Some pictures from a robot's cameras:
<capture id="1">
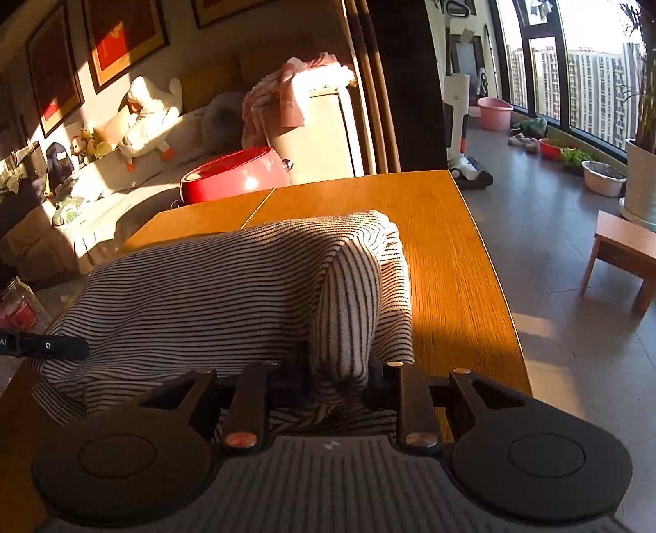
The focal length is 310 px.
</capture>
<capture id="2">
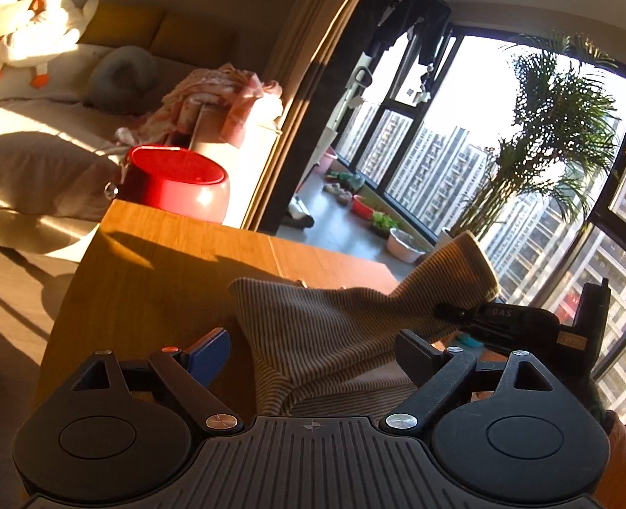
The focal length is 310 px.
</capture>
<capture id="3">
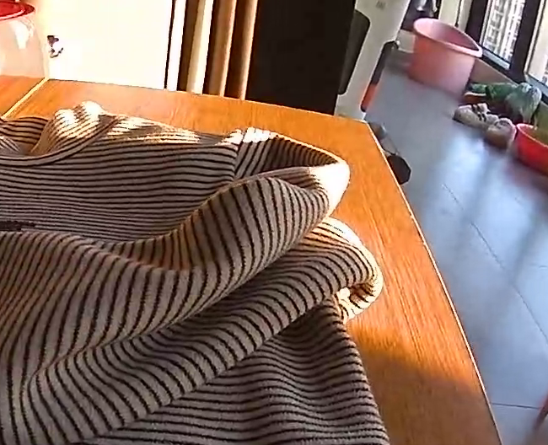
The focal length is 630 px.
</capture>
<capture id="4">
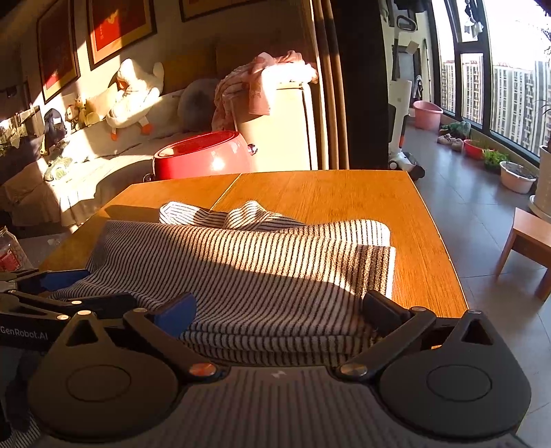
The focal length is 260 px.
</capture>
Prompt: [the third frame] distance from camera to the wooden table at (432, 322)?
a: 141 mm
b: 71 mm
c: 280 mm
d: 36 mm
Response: c: 280 mm

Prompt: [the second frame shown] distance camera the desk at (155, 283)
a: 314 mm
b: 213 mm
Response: a: 314 mm

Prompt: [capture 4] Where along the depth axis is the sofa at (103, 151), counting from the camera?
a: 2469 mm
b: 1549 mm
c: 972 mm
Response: b: 1549 mm

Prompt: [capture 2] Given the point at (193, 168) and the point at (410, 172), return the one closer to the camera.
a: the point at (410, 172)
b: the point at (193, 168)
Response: b: the point at (193, 168)

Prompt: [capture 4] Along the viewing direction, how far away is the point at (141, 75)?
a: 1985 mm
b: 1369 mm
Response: b: 1369 mm

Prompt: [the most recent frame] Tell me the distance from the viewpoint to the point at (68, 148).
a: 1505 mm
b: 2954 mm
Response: a: 1505 mm

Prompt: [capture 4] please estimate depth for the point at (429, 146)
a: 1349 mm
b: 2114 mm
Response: b: 2114 mm

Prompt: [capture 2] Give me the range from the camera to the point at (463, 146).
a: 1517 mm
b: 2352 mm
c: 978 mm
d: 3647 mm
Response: b: 2352 mm

